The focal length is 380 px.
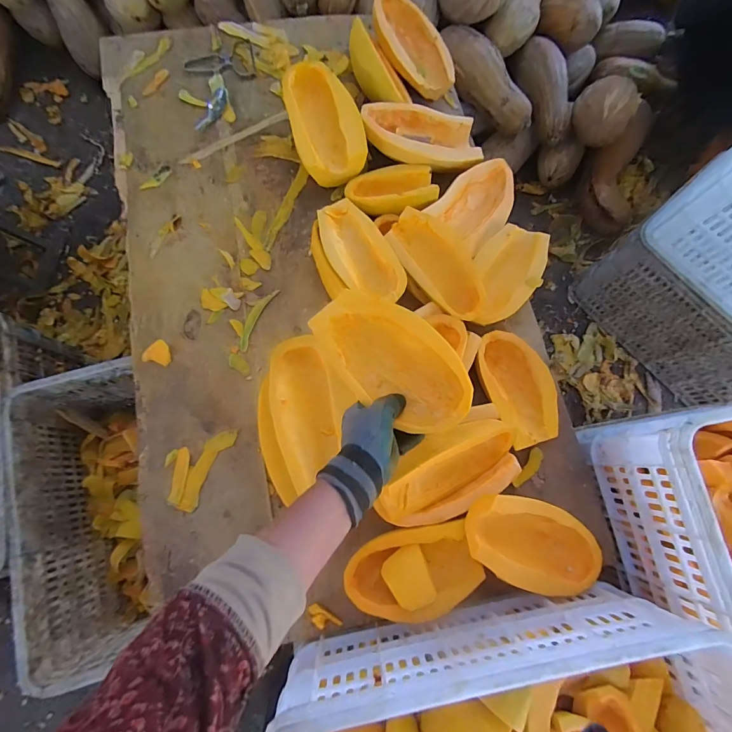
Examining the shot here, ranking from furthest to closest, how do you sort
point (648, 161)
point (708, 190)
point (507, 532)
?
1. point (648, 161)
2. point (708, 190)
3. point (507, 532)

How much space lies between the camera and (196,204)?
705 mm

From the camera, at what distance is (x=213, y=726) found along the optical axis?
0.228 metres

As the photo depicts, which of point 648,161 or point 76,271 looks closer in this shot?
point 76,271

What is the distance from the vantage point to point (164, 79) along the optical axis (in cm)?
74.4

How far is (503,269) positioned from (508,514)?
0.399 meters

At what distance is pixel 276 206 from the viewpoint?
0.712 metres

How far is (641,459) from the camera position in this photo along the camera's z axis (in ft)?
1.742

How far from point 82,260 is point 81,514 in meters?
0.620

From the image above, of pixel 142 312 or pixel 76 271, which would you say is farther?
pixel 76 271

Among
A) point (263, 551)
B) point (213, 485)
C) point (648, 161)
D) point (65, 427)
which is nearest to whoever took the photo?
point (263, 551)

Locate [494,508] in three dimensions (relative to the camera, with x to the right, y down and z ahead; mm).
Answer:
(177, 196, 530)

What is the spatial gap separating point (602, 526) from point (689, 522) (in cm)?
16.6

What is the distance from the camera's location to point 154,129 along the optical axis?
721mm

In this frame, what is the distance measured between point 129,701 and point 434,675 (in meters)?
0.335

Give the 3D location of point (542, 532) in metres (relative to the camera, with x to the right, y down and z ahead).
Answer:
(0.258, 0.243, 0.560)

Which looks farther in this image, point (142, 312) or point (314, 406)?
point (142, 312)

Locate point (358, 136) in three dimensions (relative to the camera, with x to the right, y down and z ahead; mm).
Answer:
(-14, -402, 674)

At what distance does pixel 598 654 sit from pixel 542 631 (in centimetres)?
9.3

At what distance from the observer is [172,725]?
0.684 feet

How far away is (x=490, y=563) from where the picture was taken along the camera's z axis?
0.491m

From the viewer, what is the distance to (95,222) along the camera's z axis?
1019mm

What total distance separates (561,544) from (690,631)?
17.7cm
